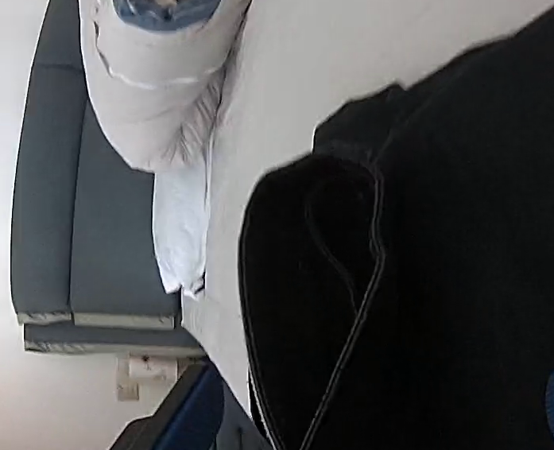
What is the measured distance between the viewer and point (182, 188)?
1.229 meters

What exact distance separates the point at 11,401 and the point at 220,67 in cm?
145.1

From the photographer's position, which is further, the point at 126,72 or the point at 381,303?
the point at 126,72

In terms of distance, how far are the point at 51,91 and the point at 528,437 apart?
180.7 centimetres

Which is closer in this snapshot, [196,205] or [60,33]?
[196,205]

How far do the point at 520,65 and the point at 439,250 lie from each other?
0.068 metres

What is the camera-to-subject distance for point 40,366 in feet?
5.235

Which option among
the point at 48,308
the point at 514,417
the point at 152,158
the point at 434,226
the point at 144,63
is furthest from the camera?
the point at 48,308

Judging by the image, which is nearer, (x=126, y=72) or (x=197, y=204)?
(x=126, y=72)

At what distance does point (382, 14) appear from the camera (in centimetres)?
24.9

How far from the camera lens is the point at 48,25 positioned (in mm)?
1603

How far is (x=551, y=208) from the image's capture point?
11.7 centimetres

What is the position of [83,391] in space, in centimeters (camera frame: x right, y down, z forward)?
(-73.8, 59.4, 162.2)

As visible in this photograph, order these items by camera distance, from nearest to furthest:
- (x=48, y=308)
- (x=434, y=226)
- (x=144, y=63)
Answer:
(x=434, y=226) < (x=144, y=63) < (x=48, y=308)

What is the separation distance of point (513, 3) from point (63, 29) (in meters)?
1.846

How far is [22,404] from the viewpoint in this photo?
1.566 meters

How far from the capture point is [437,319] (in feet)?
0.522

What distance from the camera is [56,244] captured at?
5.078 feet

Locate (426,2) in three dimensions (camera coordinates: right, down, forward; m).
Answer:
(0.066, -0.105, 0.203)

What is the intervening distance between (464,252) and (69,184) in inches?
64.06

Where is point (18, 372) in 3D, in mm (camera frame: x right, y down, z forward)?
(-989, 526, 1574)

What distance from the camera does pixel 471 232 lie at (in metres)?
0.145

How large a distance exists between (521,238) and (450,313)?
1.56 inches
